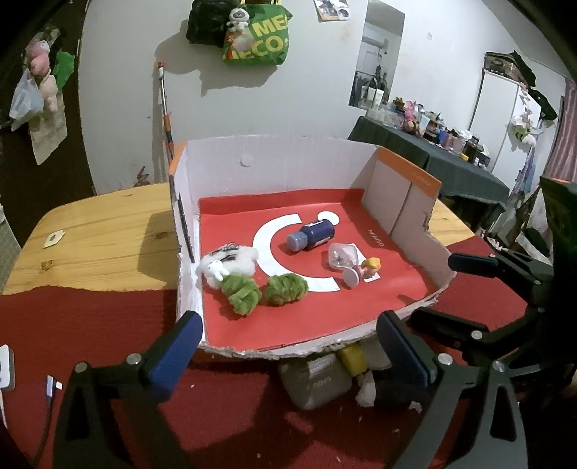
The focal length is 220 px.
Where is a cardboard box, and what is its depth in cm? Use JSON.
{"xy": [239, 165], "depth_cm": 24.4}
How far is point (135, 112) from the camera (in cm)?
82.9
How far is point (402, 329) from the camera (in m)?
0.08
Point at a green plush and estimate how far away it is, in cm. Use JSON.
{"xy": [289, 287], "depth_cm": 17.7}
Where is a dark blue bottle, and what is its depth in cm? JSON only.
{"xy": [315, 233], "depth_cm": 23.6}
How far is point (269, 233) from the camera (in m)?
0.26
